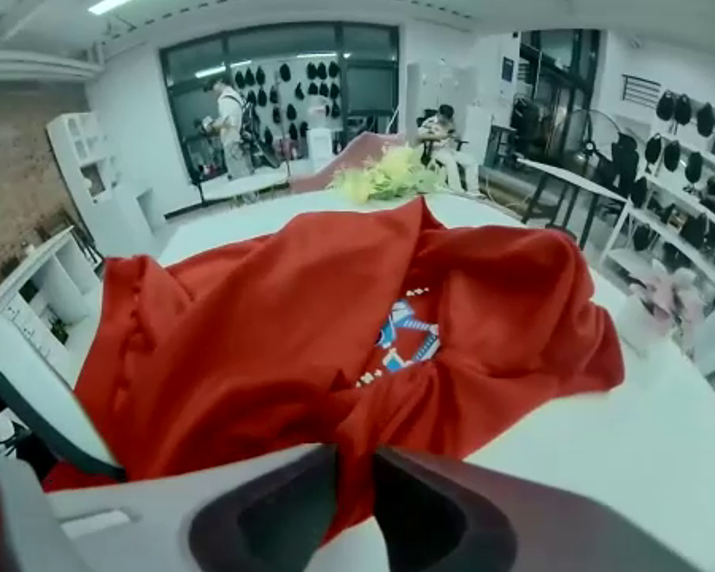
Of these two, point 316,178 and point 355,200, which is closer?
point 355,200

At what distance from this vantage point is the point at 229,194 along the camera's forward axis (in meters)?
1.200

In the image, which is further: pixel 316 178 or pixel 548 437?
pixel 316 178

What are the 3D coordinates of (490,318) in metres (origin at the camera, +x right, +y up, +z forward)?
(0.091, -0.020, 0.153)

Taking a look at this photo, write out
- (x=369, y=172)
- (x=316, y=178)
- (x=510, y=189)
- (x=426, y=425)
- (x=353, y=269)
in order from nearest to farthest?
(x=426, y=425) < (x=353, y=269) < (x=369, y=172) < (x=316, y=178) < (x=510, y=189)

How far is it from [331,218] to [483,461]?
0.252 metres

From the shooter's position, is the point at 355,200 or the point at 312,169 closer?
the point at 355,200

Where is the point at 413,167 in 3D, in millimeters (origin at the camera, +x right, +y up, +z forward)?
(104, 222, 433)

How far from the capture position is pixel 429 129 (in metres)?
3.109

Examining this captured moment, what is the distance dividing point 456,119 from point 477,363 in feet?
15.283

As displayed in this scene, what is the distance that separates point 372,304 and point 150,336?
19.7 centimetres

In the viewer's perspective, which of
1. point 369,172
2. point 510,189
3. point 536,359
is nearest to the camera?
point 536,359

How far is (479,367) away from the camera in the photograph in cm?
12.5

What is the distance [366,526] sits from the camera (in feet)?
0.285

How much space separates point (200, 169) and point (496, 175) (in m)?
4.772

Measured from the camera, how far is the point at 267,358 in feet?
0.500

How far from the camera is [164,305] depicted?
0.194 metres

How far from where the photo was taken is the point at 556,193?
3160mm

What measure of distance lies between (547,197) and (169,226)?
553.2 centimetres

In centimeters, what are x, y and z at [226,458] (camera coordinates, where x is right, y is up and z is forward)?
(-7.7, -9.7, 10.6)

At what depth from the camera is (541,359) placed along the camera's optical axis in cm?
13.4

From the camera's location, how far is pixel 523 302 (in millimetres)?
153

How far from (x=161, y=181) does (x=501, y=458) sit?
4597 millimetres
